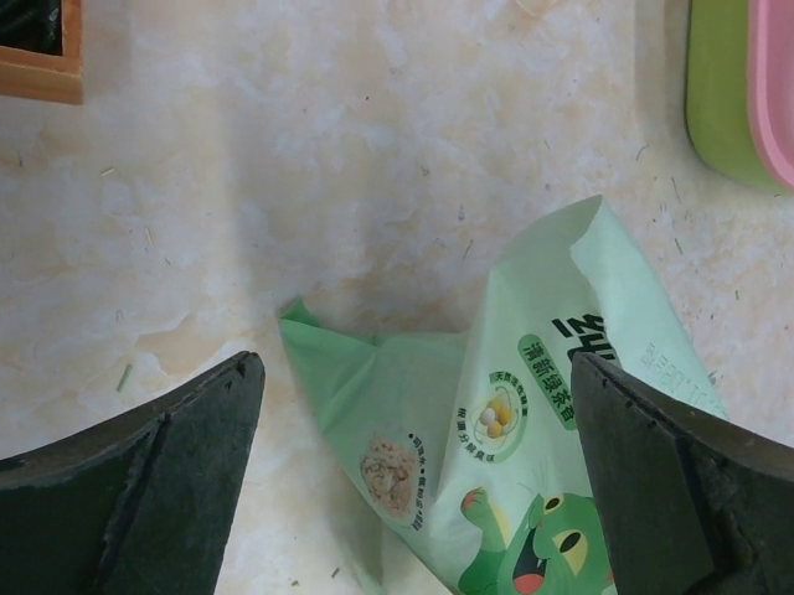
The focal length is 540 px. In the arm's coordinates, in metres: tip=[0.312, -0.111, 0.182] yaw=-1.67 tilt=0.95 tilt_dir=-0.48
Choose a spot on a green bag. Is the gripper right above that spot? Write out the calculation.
Green bag: pixel (444, 414)
Spot straight below the gripper: (275, 328)
Error right in the picture ≈ 0.053 m
Error up in the picture ≈ -0.034 m
Picture right, in the arm's axes = (cos(yaw), sin(yaw)) = (cos(-1.67), sin(-1.67)) = (-0.099, -0.995)
Picture up, in the arm's axes = (-sin(yaw), cos(yaw)) = (0.995, -0.099)
Move = error right × picture right + error up × picture up = 0.053 × (-0.099, -0.995) + (-0.034) × (0.995, -0.099) = (-0.039, -0.049) m
Goal = tip + move = (0.312, -0.111) + (-0.039, -0.049) = (0.273, -0.160) m
Length of the move = √((-0.039)² + (-0.049)²) = 0.063 m
Lined up (within 0.02 m)? 0.063 ≥ 0.02, so no
